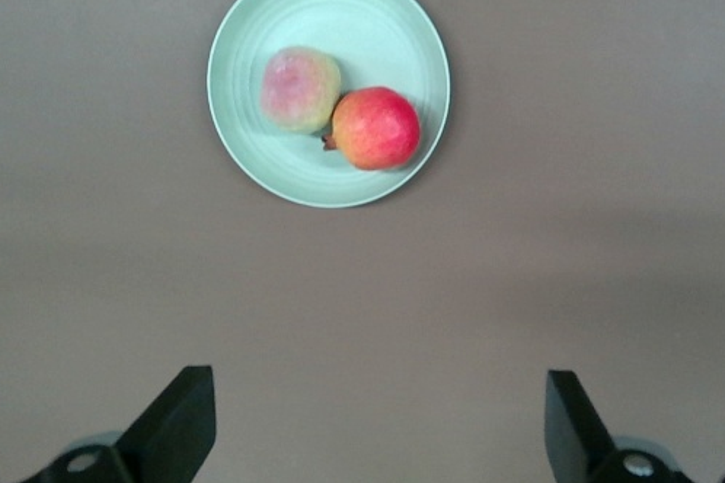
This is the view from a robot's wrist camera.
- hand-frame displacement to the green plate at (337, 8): left 67 mm, up 175 mm, forward 390 mm
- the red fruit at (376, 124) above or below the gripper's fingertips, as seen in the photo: above
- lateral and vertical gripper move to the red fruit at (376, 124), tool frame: left 26 mm, up 67 mm
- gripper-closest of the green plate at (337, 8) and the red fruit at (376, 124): the red fruit
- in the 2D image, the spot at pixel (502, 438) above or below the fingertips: below
